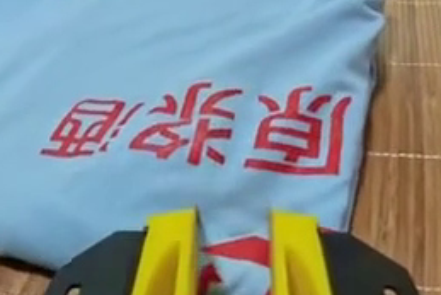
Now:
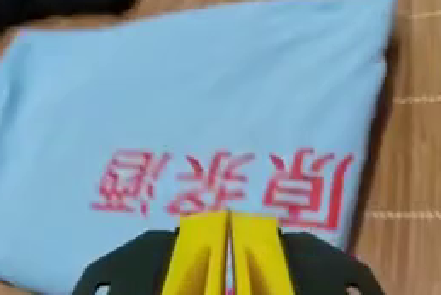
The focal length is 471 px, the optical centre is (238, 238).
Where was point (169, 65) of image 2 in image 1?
[169, 8]
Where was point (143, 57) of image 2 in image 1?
[141, 0]
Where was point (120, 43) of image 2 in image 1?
out of view
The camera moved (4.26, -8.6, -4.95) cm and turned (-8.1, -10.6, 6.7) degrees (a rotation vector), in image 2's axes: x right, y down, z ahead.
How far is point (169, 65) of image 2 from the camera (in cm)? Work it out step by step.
Match in image 1: (169, 8)
Lens distortion: too large to triangulate
Depth by eye ≈ 38.6 cm
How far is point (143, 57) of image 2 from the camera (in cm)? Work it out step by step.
Match in image 1: (141, 0)
Lens distortion: too large to triangulate
Depth by eye ≈ 40.2 cm
